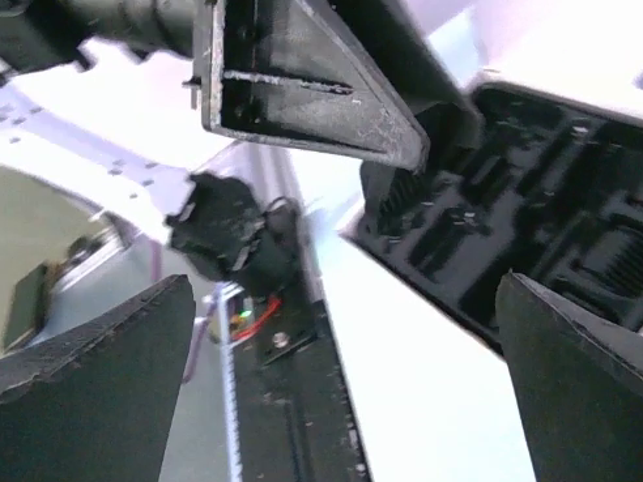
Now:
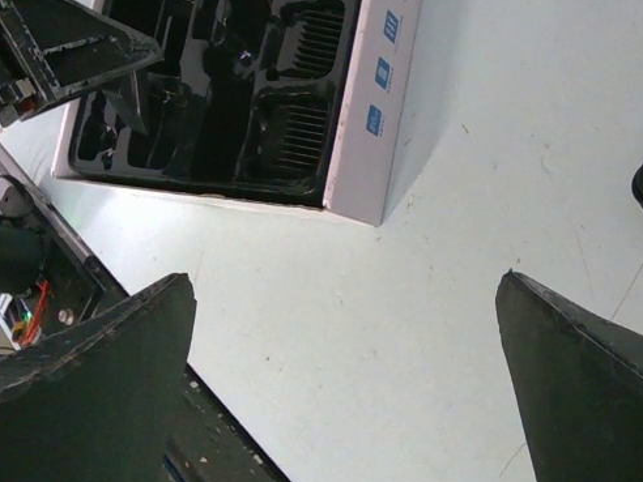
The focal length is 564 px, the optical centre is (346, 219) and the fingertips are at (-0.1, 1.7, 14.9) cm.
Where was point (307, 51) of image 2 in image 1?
[622, 267]
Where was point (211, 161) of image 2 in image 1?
[480, 300]
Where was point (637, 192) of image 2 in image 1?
out of view
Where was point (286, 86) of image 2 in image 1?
[588, 286]
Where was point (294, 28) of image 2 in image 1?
[616, 236]
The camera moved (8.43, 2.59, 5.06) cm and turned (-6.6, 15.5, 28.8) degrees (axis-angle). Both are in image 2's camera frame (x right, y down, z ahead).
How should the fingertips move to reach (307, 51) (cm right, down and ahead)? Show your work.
Match in image 1: (622, 267)
Lens distortion: small
With the camera's turn undone = (622, 267) rotated by (6.6, -15.5, -28.8) degrees = (433, 111)
Disparity in x = 433 - 307 = 126 px
Pixels from centre = 433 - 346 = 87 px
Depth = (focal length * move right - pixels from centre * move ahead) / disparity = (564 * 8.43 - 87 * 5.06) / 126 = (4754.52 - 440.22) / 126 = 4314.3 / 126 = 34.2 cm
Right of the camera = (x - centre x) * depth / focal length = (307 - 346) * 34.2 / 564 = -2.4 cm
Down from the camera = (y - centre y) * depth / focal length = (51 - 219) * 34.2 / 564 = -10.2 cm
From the fingertips = (right, down, depth) - fingertips = (-2.4, -10.2, 34.2) - (-0.1, 1.7, 14.9) = (-2.3, -11.9, 19.3) cm
Is that point where the fingertips would close? no
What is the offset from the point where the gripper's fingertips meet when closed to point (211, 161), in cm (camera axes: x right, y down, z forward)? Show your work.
Match in image 1: (480, 300)
Lens distortion: small
With the camera's turn undone = (480, 300) rotated by (6.6, -15.5, -28.8) degrees = (336, 200)
Disparity in x = 336 - 211 = 125 px
Pixels from centre = 336 - 346 = -10 px
Depth = (focal length * move right - pixels from centre * move ahead) / disparity = (564 * 8.43 - (-10) * 5.06) / 125 = (4754.52 - (-50.6)) / 125 = 4805.12 / 125 = 38.4 cm
Right of the camera = (x - centre x) * depth / focal length = (211 - 346) * 38.4 / 564 = -9.2 cm
Down from the camera = (y - centre y) * depth / focal length = (161 - 219) * 38.4 / 564 = -3.9 cm
From the fingertips = (right, down, depth) - fingertips = (-9.2, -3.9, 38.4) - (-0.1, 1.7, 14.9) = (-9.1, -5.6, 23.5) cm
Is that point where the fingertips would close? no
